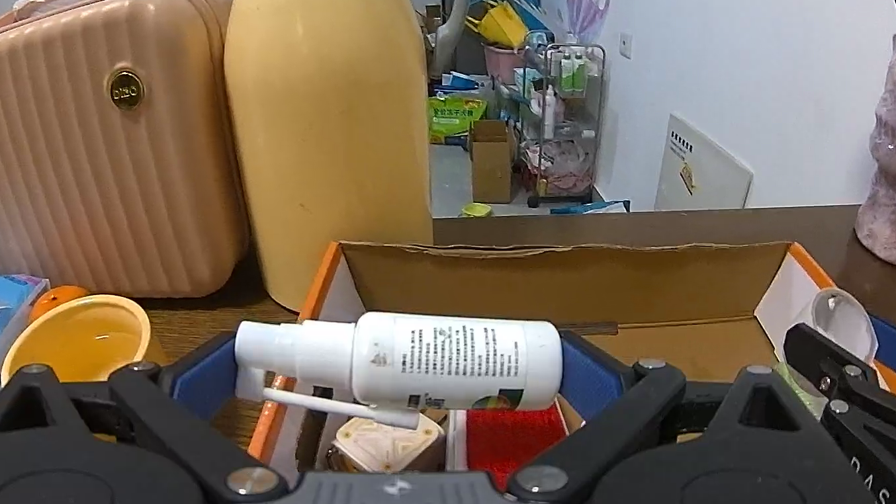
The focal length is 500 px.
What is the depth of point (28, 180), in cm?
29.6
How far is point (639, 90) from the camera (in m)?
1.486
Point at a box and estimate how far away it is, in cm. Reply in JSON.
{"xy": [491, 136], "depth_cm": 205.3}
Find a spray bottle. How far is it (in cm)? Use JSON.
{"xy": [402, 366], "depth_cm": 13.2}
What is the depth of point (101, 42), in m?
0.255
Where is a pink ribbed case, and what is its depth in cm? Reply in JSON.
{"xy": [68, 187], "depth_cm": 30.1}
